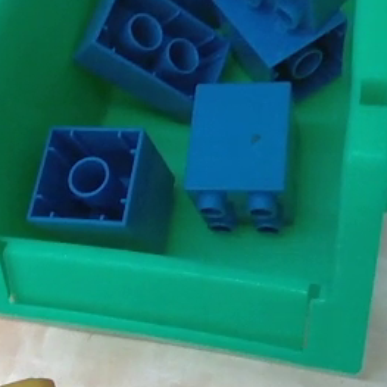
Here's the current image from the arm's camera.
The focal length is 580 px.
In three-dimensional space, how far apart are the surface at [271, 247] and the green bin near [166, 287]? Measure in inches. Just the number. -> 2.0
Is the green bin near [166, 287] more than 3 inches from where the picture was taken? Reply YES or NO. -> YES
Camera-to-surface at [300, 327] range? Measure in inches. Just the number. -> 5.9
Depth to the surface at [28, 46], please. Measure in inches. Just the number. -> 7.1
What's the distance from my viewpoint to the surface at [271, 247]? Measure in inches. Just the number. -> 7.8
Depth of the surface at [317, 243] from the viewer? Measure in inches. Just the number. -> 7.6
